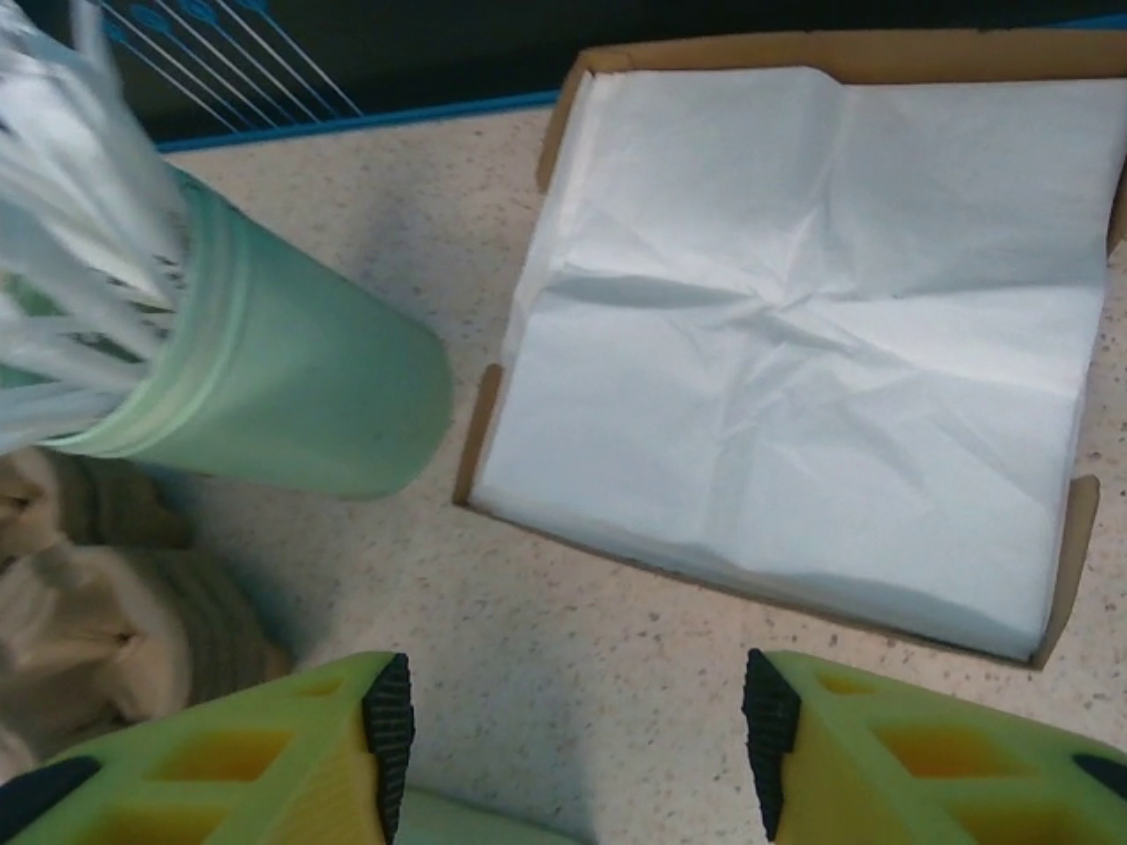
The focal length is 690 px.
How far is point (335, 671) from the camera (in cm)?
8.4
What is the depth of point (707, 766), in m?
0.28
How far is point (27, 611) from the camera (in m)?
0.31
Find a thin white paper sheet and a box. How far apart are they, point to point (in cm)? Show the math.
Thin white paper sheet: at (807, 300), depth: about 25.3 cm
Box: at (957, 53), depth: about 24.7 cm
Difference in the image plane: about 10.3 cm
Depth difference = 25.3 - 24.7 = 0.6 cm
Total distance = sqrt(difference in the image plane^2 + depth difference^2) = sqrt(10.3^2 + 0.6^2) = 10.3 cm
